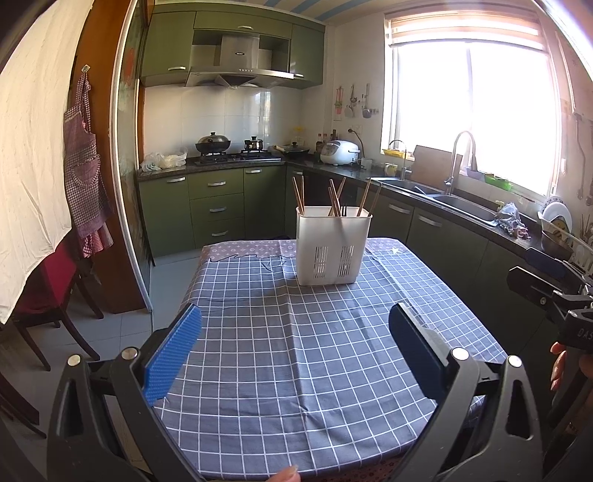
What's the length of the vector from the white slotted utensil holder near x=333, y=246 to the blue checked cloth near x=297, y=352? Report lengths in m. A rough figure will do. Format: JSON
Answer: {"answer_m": 0.21}
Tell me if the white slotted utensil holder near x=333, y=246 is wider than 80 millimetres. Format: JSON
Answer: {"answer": true}
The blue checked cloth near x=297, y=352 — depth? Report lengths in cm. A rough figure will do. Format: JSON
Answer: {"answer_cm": 32}
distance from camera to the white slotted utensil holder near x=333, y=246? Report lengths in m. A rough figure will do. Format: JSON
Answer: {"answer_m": 0.44}
